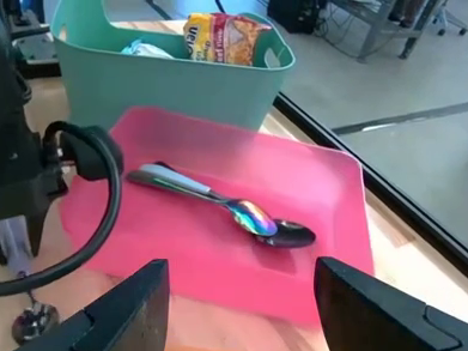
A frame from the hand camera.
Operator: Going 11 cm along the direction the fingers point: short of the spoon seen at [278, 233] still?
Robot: Yes.
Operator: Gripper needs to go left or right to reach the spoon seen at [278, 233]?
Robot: Right.
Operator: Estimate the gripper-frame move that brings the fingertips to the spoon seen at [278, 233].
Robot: 5.1 cm right / 9.9 cm down / 26.0 cm forward.
